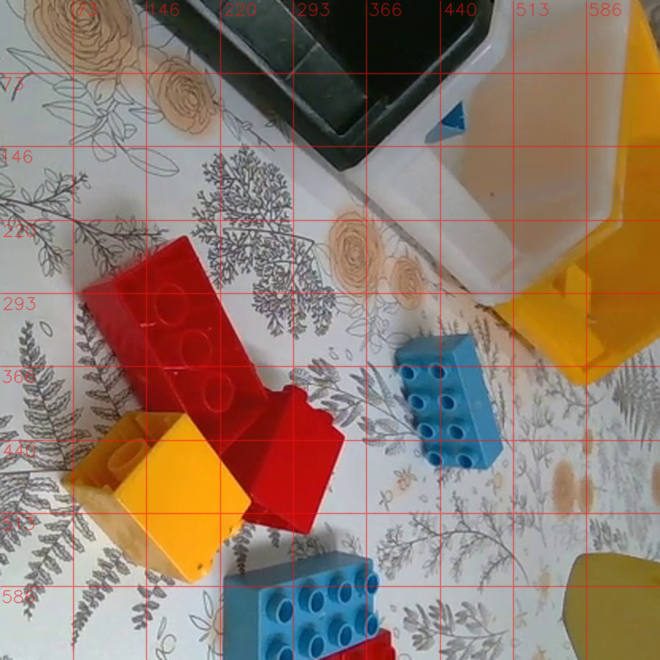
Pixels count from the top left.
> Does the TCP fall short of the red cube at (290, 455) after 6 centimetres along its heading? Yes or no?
Yes
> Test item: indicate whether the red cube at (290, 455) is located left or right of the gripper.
right
